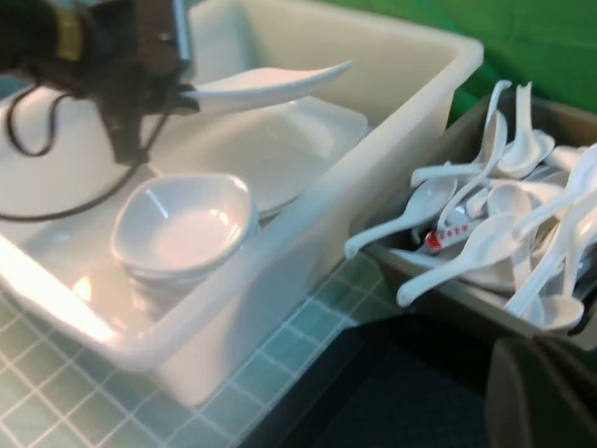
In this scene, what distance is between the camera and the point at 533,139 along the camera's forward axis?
1.908 ft

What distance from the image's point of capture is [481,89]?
0.680m

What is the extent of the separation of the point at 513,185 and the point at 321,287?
21.8cm

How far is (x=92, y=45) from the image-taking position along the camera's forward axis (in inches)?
16.05

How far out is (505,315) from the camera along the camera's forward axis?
43.8cm

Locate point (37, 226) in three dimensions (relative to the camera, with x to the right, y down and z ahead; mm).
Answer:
(-316, 4, 705)

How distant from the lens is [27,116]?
25.88 inches

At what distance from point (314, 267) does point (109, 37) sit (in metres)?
0.272

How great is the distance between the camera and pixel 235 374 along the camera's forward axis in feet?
1.741

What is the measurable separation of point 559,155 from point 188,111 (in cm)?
36.1

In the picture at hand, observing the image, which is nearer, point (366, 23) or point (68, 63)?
point (68, 63)

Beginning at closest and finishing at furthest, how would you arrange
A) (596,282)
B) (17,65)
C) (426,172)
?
(17,65) < (596,282) < (426,172)

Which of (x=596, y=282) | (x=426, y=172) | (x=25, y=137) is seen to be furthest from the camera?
(x=25, y=137)

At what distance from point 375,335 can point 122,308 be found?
0.270 meters

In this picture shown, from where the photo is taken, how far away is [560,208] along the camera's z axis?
0.506 m

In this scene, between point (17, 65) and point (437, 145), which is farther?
point (437, 145)

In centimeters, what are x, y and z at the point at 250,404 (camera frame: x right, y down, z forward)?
(-4.3, 16.2, 50.6)

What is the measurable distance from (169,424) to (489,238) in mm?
333

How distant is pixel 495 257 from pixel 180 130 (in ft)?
1.561

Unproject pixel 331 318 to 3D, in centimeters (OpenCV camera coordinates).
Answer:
(3.3, 9.5, 56.4)

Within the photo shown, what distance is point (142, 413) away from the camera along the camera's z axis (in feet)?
1.691

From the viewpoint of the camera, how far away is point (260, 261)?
1.458 feet

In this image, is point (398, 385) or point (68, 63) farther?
point (398, 385)
